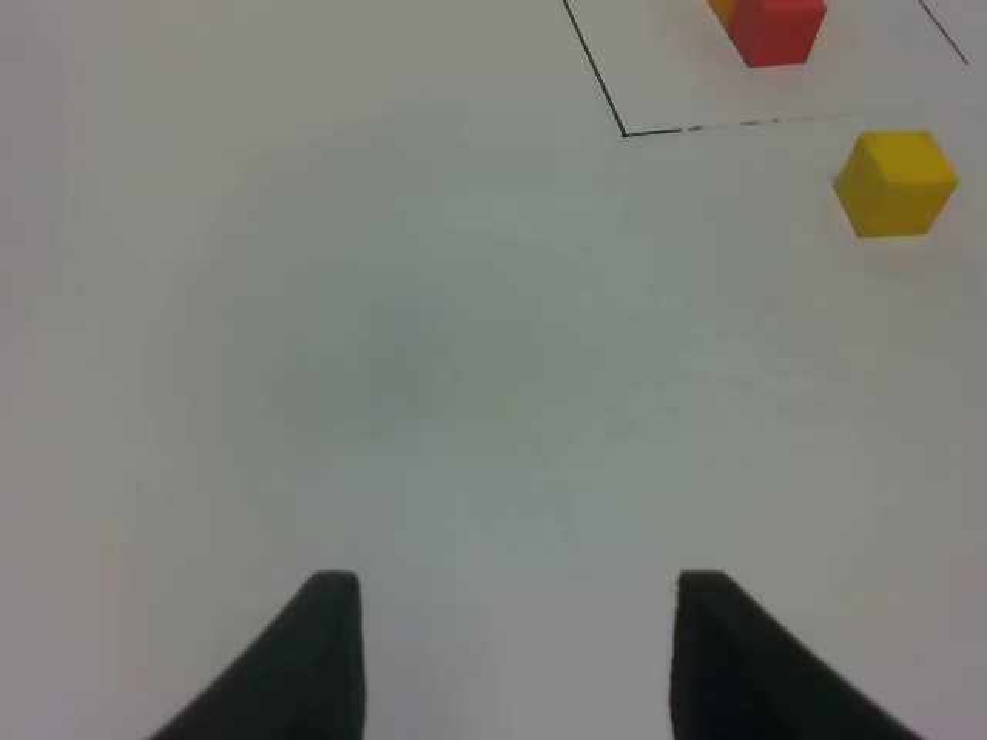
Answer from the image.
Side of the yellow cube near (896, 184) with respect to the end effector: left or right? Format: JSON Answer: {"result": "right"}
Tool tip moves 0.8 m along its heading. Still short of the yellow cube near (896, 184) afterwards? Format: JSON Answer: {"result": false}
